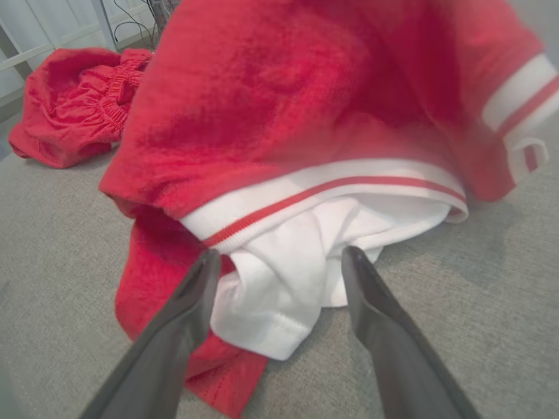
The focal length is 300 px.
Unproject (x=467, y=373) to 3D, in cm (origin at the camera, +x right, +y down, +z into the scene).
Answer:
(7.0, 6.2, 11.3)

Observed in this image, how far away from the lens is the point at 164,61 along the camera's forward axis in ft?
0.346

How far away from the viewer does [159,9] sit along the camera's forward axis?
3.291ft

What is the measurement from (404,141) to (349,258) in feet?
0.204

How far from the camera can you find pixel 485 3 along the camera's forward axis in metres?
0.084

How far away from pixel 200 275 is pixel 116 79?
32.3 centimetres

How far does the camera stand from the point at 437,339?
122mm

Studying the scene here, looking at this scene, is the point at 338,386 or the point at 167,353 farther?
the point at 338,386

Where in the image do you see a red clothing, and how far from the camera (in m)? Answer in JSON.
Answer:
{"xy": [69, 101], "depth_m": 0.307}

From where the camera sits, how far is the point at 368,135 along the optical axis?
12.6 cm

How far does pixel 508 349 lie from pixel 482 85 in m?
0.099

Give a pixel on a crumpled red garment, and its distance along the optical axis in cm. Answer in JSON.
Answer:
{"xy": [282, 95], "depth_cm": 11.0}

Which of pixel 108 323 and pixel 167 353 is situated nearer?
pixel 167 353

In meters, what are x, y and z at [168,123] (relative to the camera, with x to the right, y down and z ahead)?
(-0.037, -0.029, 0.100)

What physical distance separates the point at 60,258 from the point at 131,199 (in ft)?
0.526

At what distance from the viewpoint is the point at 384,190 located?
127 mm

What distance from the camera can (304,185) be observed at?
0.120m

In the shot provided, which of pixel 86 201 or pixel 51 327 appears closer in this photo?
pixel 51 327

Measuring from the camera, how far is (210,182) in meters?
0.103
